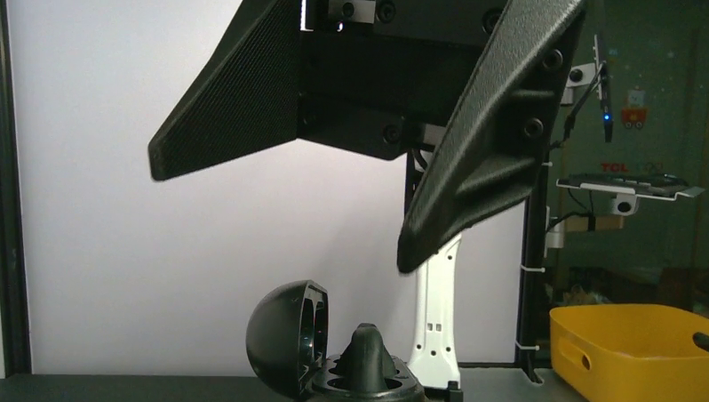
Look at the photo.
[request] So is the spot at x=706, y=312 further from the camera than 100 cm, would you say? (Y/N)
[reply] Y
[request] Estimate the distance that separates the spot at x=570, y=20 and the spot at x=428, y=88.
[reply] 5.6 cm
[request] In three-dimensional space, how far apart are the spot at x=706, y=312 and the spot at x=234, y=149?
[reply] 346.9 cm
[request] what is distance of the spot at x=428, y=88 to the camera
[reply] 15.2 cm
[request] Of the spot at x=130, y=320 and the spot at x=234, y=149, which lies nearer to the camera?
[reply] The spot at x=234, y=149
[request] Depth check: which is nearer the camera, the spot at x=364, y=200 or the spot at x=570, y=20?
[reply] The spot at x=570, y=20
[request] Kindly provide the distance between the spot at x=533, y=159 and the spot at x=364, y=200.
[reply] 61.9 cm
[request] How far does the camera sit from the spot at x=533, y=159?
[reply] 12.9 cm
